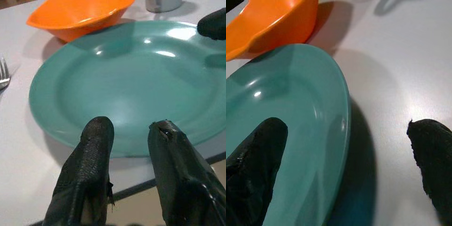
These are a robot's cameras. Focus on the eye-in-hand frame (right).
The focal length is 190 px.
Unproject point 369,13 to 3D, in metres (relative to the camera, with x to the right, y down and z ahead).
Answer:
(0.033, -0.107, 0.202)

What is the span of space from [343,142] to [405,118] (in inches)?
1.85

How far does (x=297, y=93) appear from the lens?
0.171 m

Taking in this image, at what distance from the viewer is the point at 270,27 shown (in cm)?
17.6

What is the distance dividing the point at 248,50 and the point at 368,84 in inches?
4.94

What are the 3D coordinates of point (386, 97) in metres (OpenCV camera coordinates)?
(0.033, -0.011, 0.133)

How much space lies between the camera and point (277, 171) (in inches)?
3.28

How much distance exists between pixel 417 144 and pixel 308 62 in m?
0.108

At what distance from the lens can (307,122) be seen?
0.151 meters

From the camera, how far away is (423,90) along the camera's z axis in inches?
4.81

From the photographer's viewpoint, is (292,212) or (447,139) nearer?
(447,139)

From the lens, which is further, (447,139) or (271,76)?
(271,76)

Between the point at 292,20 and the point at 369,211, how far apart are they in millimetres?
179

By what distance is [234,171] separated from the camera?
61 millimetres

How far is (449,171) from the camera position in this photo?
0.224ft

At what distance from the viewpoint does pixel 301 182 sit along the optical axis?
12.3 centimetres

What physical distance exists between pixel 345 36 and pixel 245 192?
0.594ft

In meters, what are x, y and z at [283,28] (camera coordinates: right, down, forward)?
(-0.056, -0.084, 0.186)

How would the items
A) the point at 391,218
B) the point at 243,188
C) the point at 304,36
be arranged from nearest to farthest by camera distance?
the point at 243,188 < the point at 391,218 < the point at 304,36

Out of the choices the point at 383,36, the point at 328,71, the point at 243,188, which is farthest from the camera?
the point at 383,36

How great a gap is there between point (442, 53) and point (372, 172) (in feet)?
0.307

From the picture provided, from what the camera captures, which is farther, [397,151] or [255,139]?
[397,151]

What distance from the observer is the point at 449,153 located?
6.8cm
